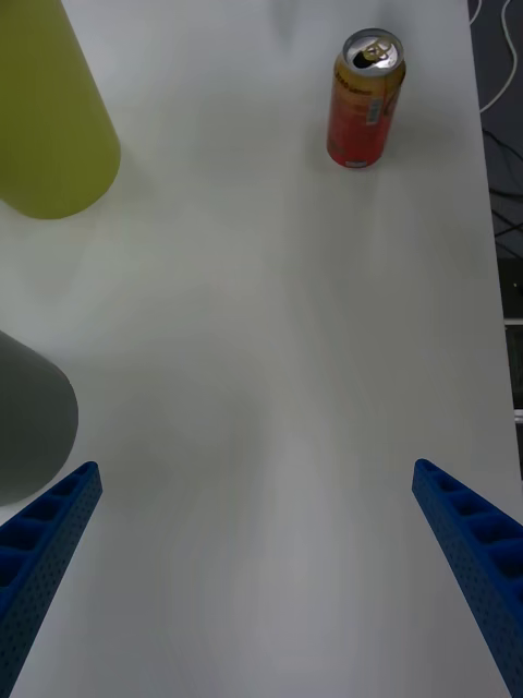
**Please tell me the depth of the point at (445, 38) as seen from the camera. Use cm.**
Looks like 51.6 centimetres.

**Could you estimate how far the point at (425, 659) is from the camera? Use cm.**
Maybe 35.1 centimetres.

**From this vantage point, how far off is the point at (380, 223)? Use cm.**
Roughly 45.2 centimetres.

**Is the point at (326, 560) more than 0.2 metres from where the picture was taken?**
yes

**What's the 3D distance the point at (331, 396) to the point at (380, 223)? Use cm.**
That's roughly 19.3 centimetres.

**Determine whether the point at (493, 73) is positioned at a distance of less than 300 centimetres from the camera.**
yes

